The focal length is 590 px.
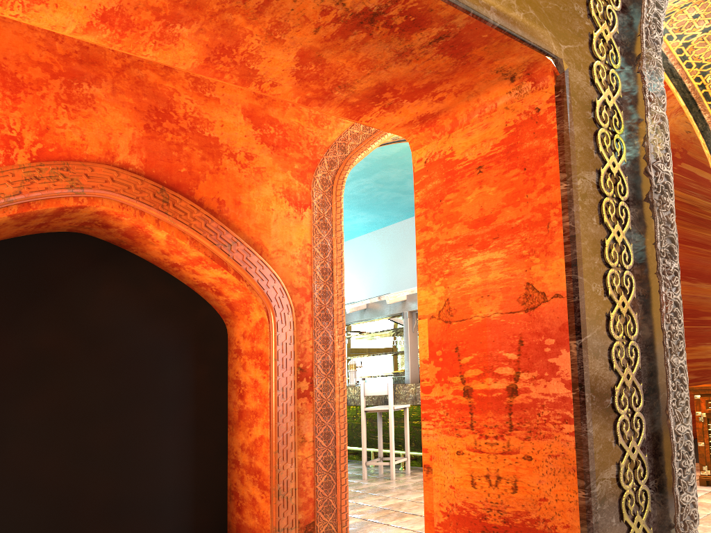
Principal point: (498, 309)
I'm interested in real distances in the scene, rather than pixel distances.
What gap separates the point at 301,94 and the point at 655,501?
263 cm

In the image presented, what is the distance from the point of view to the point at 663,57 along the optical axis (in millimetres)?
5748

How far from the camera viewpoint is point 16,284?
436 centimetres

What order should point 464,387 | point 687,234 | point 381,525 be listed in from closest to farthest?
point 464,387 → point 381,525 → point 687,234

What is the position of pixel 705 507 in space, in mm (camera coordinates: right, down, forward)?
(1893, 1783, 5303)

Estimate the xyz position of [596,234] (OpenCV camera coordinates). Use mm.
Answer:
(448, -342, 2738)

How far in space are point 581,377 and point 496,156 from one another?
1.20 metres

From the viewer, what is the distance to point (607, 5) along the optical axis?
3011 millimetres

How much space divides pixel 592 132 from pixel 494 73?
54 cm

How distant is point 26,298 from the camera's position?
440cm

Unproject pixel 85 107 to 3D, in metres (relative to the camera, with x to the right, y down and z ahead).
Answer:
(-2.88, -1.39, 4.10)

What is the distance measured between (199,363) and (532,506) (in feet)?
12.4

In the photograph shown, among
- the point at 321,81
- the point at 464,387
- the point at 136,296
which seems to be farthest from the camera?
the point at 136,296

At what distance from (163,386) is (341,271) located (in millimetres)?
1746

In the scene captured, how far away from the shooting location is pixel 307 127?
533 centimetres

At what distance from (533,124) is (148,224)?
3.12 metres

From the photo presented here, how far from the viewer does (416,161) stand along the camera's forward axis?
135 inches

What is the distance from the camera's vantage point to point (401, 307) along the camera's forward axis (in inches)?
361

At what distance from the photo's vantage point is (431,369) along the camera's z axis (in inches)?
128

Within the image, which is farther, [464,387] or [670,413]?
[464,387]

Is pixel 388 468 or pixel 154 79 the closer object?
pixel 154 79

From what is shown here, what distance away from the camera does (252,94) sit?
16.3 feet

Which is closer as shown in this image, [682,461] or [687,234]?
[682,461]
